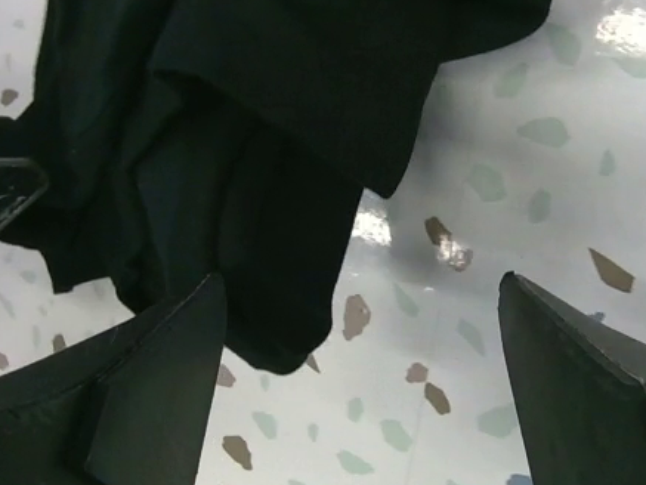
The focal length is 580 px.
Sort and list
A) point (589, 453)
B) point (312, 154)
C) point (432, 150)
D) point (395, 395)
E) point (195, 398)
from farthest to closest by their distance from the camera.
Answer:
point (395, 395) > point (432, 150) > point (312, 154) > point (195, 398) > point (589, 453)

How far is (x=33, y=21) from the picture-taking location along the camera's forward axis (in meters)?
0.304

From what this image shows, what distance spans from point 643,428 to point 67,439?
0.239 ft

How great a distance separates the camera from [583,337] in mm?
98

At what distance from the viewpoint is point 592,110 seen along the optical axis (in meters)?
0.181

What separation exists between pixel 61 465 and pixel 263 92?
10.4 centimetres

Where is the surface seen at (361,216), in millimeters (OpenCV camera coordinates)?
(16, -10, 232)

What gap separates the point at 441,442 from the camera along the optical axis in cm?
23.3

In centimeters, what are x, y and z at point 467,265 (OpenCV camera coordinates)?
(5.4, 0.8, 21.3)

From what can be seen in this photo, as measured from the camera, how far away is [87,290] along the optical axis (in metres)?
0.321

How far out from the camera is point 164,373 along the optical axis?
10.9 centimetres

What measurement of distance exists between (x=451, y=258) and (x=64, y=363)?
0.151 metres

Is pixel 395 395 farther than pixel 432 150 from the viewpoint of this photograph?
Yes

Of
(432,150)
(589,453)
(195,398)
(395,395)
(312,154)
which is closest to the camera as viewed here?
(589,453)

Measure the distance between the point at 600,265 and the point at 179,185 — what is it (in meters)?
0.138

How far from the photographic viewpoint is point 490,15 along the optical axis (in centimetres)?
17.6

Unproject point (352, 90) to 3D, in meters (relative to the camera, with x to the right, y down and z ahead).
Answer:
(0.008, -0.042, 0.159)

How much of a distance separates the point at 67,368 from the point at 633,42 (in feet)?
0.581

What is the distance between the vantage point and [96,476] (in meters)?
0.083

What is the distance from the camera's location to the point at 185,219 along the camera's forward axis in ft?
0.564

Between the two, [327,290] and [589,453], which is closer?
[589,453]

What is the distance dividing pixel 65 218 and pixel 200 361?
0.526 ft

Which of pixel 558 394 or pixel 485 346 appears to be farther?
pixel 485 346
